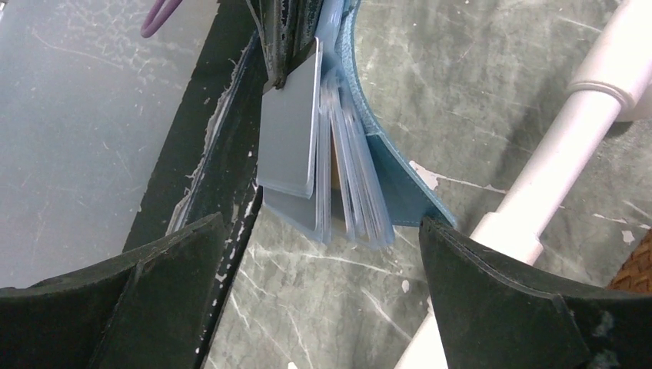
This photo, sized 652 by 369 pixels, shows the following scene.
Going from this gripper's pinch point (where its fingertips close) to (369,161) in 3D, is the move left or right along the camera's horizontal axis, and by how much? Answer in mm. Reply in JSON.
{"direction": "right", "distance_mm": 20}

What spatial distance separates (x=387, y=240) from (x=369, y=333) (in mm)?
138

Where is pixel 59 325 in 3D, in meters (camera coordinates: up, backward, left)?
(-0.026, -0.060, 0.050)

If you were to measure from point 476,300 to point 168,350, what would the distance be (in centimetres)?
9.1

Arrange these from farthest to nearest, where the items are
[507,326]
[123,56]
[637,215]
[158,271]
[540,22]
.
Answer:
[123,56]
[540,22]
[637,215]
[158,271]
[507,326]

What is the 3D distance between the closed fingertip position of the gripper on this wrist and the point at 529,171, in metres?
0.122

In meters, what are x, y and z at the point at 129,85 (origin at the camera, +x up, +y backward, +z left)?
(0.107, -0.365, 0.224)

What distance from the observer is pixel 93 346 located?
0.069 m

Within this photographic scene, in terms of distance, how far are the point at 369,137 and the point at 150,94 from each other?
31.9cm

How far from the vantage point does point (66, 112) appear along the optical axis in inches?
15.29

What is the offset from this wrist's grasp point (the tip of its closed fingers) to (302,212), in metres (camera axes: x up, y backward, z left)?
(0.007, 0.017, 0.006)

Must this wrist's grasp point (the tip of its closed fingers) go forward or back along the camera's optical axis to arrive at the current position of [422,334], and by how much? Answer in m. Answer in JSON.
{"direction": "forward", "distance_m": 0.031}

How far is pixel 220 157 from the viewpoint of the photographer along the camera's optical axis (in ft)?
1.017

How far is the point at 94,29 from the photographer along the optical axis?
408mm

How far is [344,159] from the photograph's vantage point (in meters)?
0.120

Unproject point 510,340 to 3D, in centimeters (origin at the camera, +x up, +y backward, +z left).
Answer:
(-3.5, -7.2, -3.9)

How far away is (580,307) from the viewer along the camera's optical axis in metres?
0.052

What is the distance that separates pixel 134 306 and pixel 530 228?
178 mm

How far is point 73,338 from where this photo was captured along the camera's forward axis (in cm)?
6.4

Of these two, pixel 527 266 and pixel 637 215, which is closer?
pixel 527 266

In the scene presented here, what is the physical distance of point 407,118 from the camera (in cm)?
26.7

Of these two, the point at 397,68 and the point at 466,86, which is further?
the point at 397,68

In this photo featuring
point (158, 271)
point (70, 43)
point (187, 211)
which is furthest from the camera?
point (70, 43)

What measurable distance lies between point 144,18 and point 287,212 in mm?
369

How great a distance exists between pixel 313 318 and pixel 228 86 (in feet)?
0.737

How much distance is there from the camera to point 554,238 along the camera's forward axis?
8.62 inches

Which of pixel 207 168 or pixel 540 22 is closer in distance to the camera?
pixel 540 22
